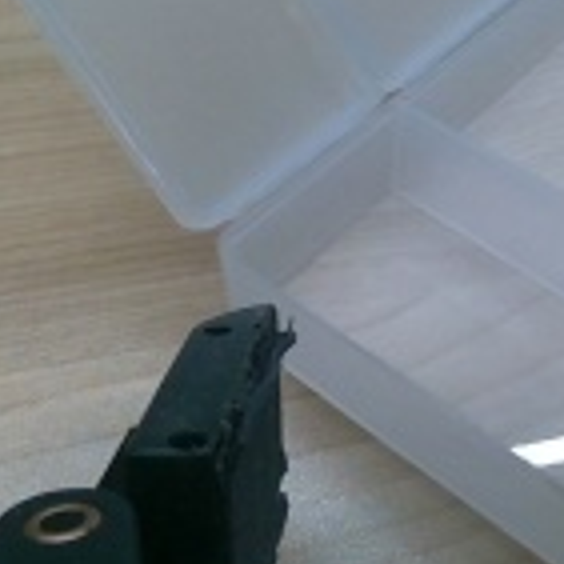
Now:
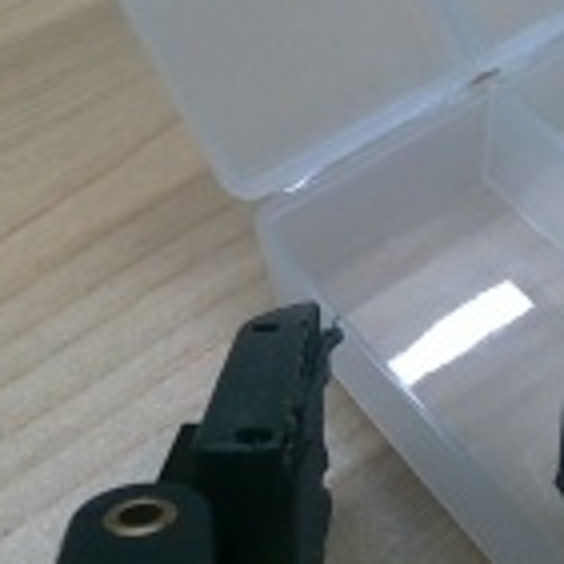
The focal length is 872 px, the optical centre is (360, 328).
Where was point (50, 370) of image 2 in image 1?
out of view
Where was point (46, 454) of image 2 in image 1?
out of view
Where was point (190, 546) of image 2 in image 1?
on the gripper
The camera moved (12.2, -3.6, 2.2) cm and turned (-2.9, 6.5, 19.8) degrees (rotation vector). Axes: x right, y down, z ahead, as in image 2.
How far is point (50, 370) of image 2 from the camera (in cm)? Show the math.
Match in image 1: out of view, so can't triangulate
Depth by eye ≈ 12.9 cm
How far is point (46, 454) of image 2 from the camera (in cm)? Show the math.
Match in image 1: out of view, so can't triangulate
Depth by eye ≈ 12.2 cm
